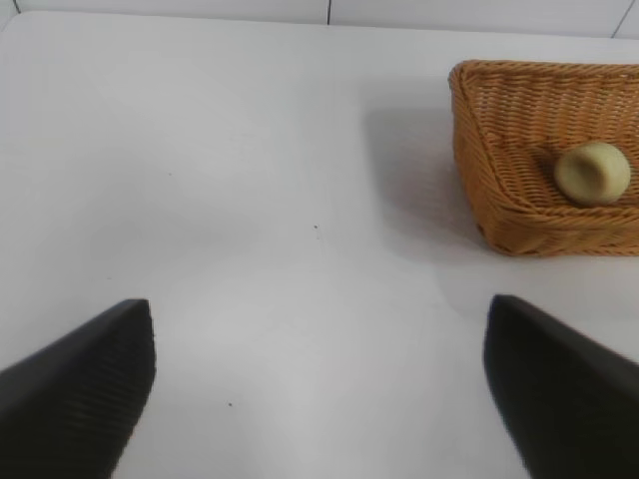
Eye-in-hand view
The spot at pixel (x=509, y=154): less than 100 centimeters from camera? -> yes
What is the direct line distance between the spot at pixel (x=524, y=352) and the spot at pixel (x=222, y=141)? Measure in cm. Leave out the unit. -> 45.0
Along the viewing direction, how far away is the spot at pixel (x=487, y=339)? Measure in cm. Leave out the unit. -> 12.4
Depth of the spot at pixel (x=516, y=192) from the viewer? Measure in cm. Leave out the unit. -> 48.3
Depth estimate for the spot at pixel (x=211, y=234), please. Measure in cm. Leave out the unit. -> 44.1
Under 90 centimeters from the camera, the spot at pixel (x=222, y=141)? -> yes
